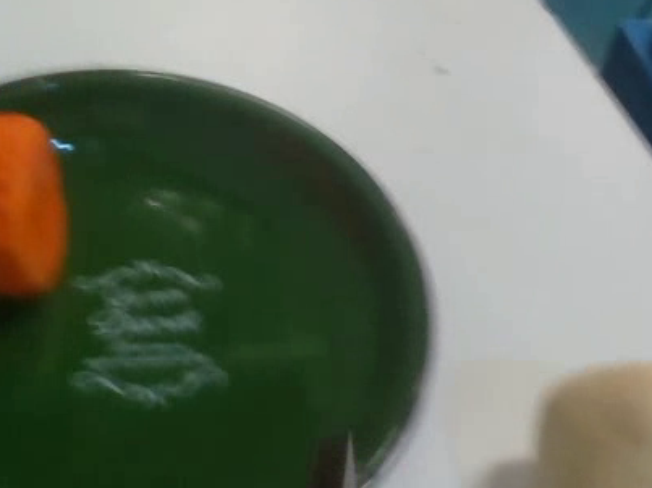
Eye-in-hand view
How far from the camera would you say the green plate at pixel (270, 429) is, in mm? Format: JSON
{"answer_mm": 361}
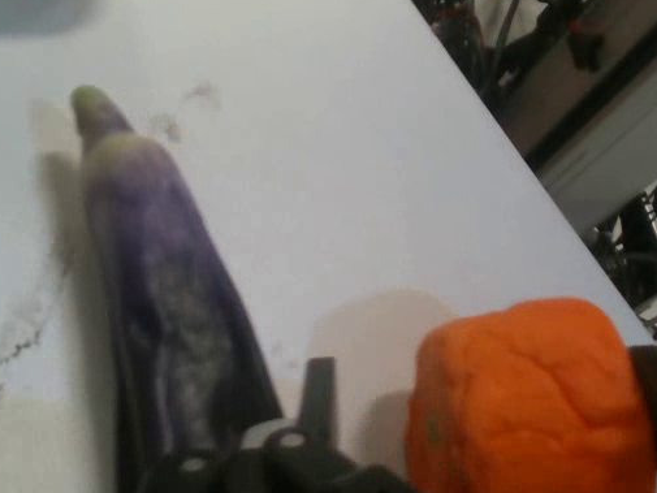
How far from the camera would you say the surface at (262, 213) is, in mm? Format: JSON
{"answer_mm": 247}
